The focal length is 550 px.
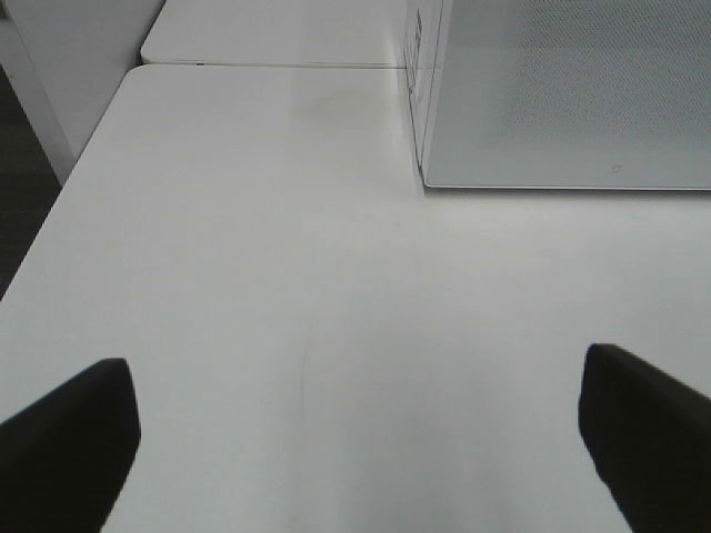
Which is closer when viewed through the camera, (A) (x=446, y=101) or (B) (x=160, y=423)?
(B) (x=160, y=423)

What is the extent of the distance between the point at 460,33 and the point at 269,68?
352mm

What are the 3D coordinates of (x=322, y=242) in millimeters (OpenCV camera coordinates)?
(-28, 0, 501)

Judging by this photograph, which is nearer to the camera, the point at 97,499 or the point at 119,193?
the point at 97,499

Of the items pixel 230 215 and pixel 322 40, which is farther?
pixel 322 40

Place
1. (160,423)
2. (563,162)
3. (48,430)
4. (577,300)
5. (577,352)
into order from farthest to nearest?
1. (563,162)
2. (577,300)
3. (577,352)
4. (160,423)
5. (48,430)

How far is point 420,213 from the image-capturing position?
528 millimetres

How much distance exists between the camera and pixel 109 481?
0.354 ft

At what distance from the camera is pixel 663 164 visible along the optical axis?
0.515m

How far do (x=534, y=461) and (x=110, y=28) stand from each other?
0.630 metres

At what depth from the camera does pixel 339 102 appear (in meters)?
0.656

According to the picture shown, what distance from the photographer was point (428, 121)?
1.603ft

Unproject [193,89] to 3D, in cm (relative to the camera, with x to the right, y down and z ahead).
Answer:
(-19.4, -18.6, 67.1)

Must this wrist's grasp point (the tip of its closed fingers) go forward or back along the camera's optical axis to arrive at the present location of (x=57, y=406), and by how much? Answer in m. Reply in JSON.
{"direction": "back", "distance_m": 0.026}

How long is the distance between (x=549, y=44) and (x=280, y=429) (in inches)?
13.75

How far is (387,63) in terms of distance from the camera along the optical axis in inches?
28.27

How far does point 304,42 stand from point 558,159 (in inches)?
15.88

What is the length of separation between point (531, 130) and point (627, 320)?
178mm

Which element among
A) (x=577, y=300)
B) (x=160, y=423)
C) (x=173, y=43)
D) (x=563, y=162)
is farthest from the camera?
(x=173, y=43)

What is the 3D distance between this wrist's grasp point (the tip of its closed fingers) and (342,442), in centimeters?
27.3

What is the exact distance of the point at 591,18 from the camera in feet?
1.354

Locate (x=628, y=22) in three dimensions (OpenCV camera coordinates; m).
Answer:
(0.206, -0.165, 0.415)

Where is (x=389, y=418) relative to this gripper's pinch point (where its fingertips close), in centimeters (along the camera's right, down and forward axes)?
(2.5, 9.2, 26.6)

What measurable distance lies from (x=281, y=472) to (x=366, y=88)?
470 millimetres

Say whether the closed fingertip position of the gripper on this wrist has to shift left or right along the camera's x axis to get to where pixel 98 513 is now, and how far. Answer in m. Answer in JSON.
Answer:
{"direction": "left", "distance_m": 0.048}

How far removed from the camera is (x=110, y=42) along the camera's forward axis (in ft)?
2.125

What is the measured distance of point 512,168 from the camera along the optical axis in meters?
0.517
